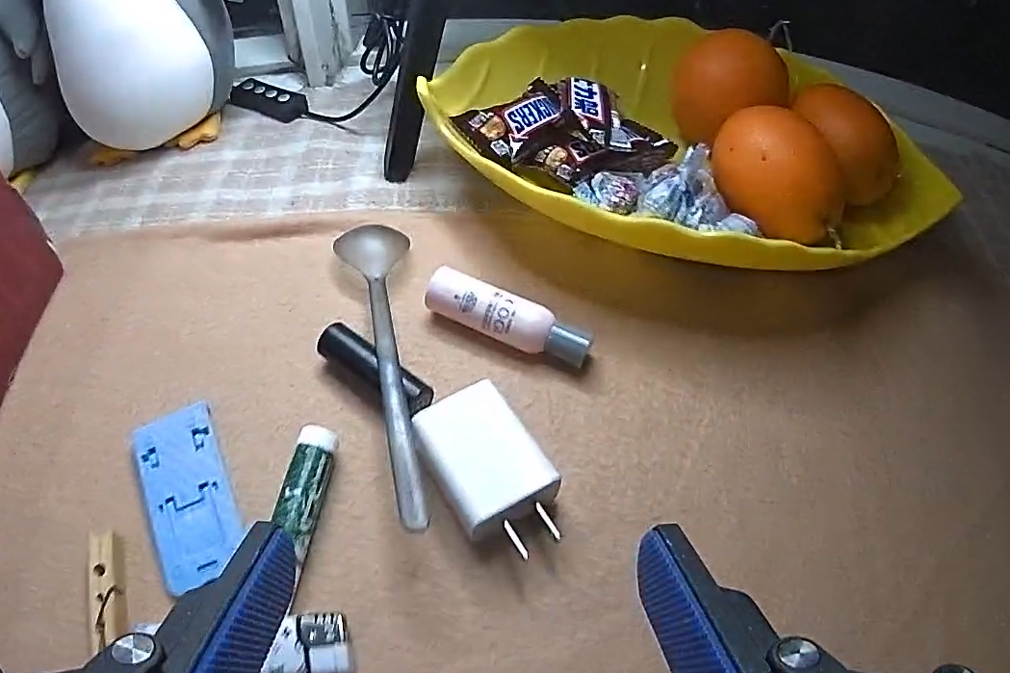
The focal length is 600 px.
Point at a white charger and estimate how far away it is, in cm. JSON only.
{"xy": [496, 478], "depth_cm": 19.6}
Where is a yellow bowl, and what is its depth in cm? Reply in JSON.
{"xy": [624, 52], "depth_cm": 33.2}
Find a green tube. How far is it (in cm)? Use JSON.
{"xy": [303, 491], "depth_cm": 20.4}
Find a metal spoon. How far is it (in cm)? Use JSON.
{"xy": [373, 247], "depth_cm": 27.6}
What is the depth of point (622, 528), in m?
0.207
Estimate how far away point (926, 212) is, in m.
0.248
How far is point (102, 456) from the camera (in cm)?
22.8
